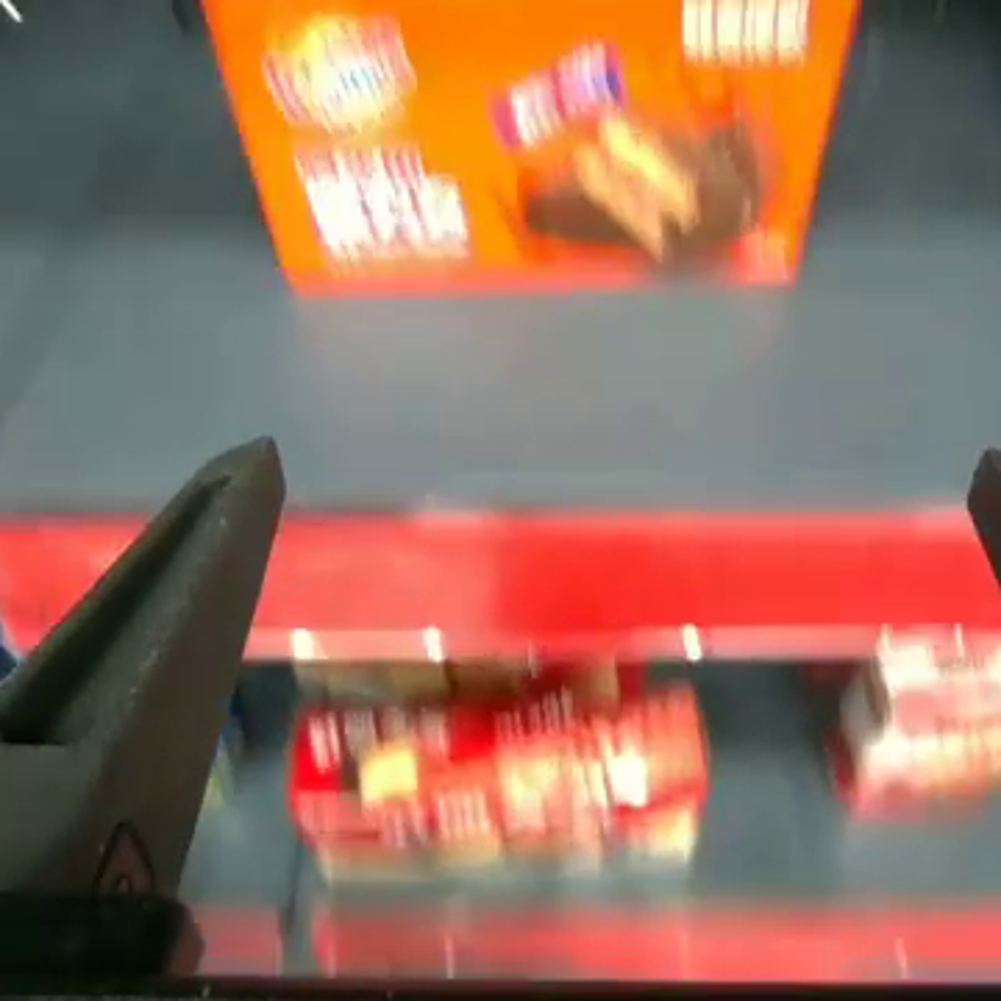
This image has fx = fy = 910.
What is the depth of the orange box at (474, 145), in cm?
27.2
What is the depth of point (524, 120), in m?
0.264
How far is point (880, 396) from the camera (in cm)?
27.1
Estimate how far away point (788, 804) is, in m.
0.589
